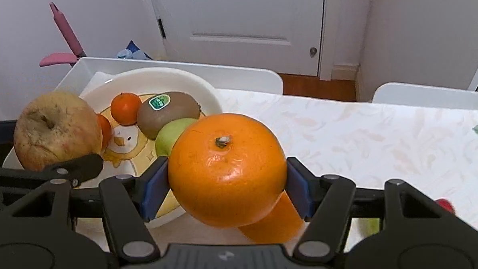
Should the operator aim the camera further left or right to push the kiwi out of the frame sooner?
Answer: right
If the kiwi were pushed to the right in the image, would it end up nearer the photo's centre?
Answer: yes
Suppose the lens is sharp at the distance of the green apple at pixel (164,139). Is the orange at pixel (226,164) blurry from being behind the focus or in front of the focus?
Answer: in front of the focus
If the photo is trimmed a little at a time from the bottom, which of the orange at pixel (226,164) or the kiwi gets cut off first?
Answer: the orange
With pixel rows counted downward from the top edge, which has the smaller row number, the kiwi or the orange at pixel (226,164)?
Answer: the kiwi
